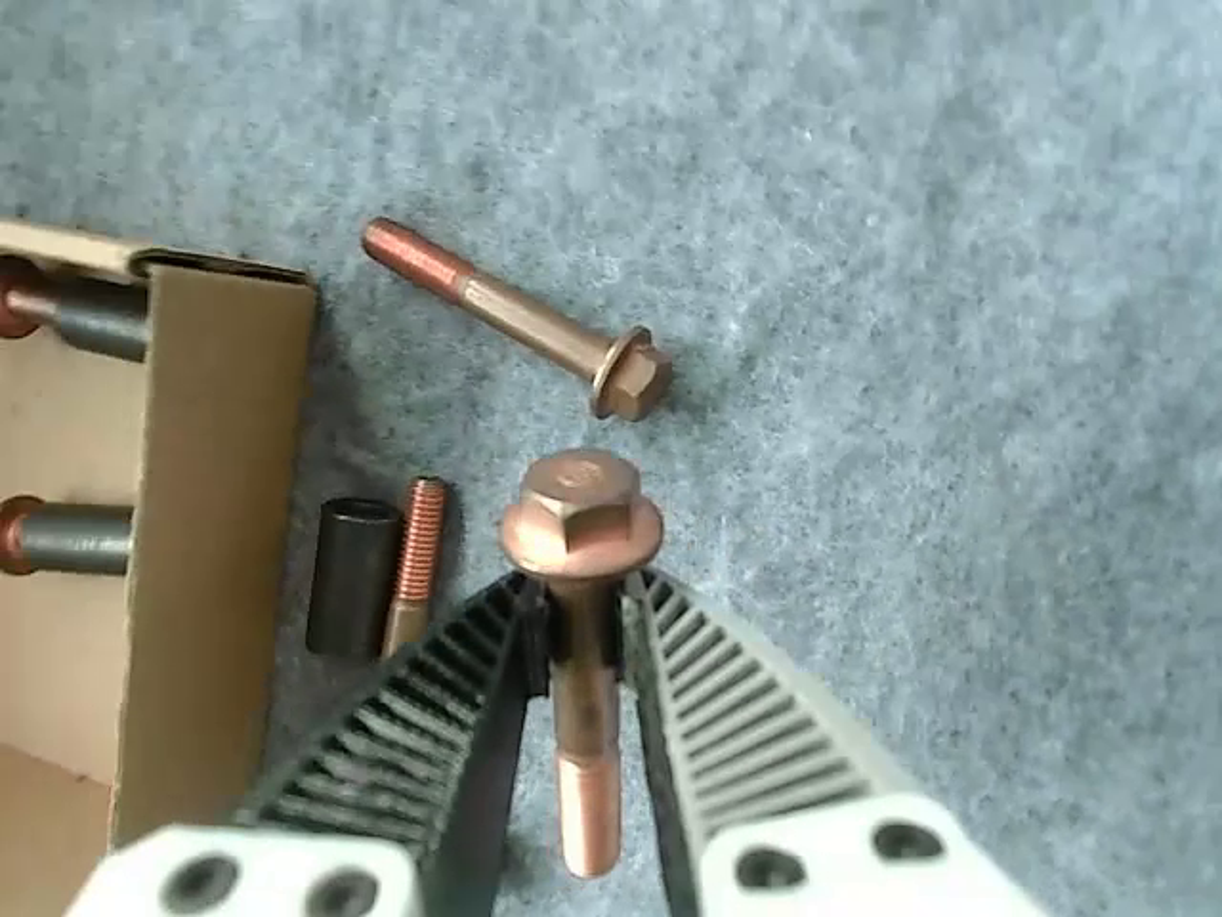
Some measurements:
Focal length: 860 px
[INFO] 3D dist the spare sleeve near x=350, y=604 to the loose bolt near x=524, y=319: 75 mm.
[INFO] the spare sleeve near x=350, y=604 real width: 18 mm.
[INFO] camera-to-spare sleeve near x=350, y=604 distance: 194 mm.
